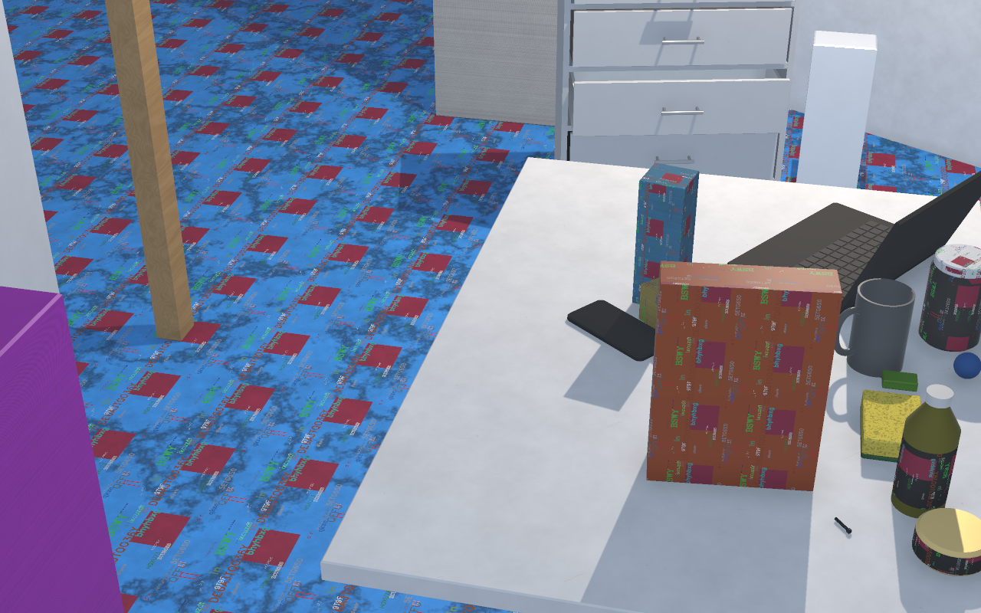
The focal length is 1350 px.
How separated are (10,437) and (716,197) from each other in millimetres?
1213

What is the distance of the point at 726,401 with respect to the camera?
159.6 cm

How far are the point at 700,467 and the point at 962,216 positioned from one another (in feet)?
2.444

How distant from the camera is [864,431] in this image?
5.597 ft

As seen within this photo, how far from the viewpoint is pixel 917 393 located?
1.828 m

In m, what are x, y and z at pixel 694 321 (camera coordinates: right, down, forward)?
(0.233, 0.017, 1.545)

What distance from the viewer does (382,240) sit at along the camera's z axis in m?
3.801

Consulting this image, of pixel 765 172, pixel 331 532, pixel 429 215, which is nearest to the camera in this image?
pixel 331 532

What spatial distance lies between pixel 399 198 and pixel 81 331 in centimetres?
105.5

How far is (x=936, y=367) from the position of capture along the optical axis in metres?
1.882

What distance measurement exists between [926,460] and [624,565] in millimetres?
370

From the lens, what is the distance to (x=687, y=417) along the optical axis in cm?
161.3

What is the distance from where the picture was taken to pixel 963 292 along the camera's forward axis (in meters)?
1.859

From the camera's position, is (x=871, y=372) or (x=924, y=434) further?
(x=871, y=372)

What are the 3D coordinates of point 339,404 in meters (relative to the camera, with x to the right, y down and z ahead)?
(-0.348, 0.227, 3.115)

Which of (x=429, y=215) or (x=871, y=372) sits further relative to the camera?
(x=429, y=215)

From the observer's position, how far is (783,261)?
211.7 cm
